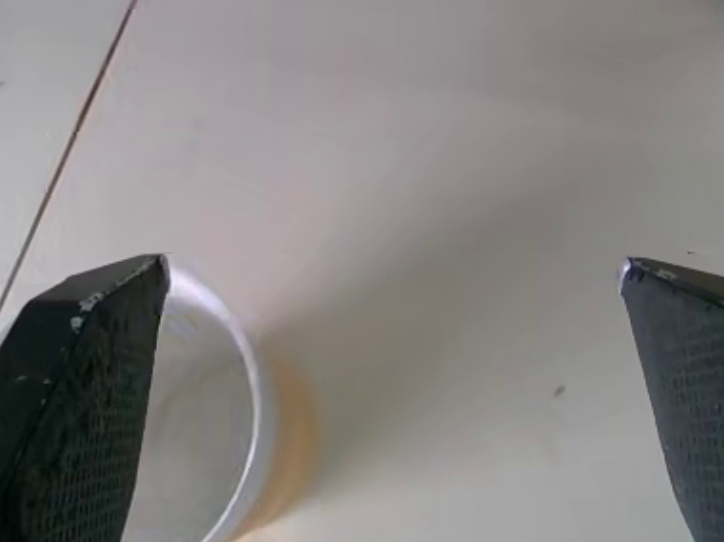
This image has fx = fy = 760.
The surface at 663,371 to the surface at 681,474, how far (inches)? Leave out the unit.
0.5

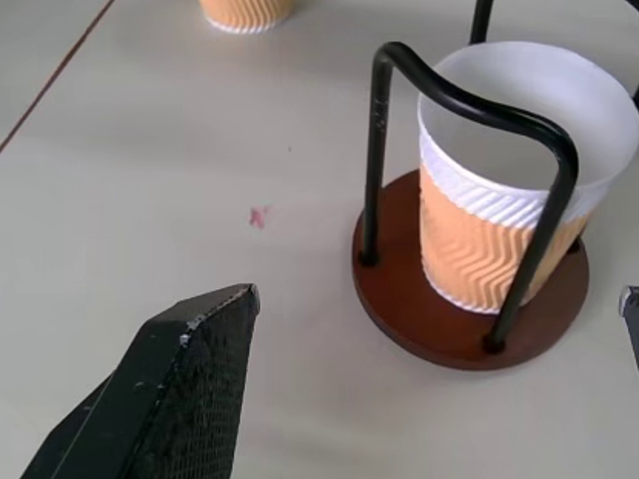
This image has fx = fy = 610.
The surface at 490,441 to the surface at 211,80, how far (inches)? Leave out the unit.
9.2

